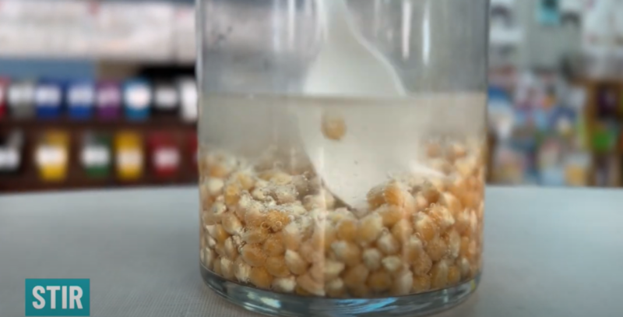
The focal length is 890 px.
Between the point at 413,170 and the purple bottle located at 108,100, the one that lies farther from the camera is the purple bottle located at 108,100.
Of the point at 273,172 and the blue bottle located at 137,99, nearest the camera position is the point at 273,172.
Comparing the blurred bottle on shelf located at 53,156 and the point at 393,160, the smaller distance from the camera belongs to the point at 393,160.
From where the picture was taken, the point at 307,58 is about 811 mm away.
The distance from the point at 393,160 to the purple bottle located at 108,100 is 981 mm.
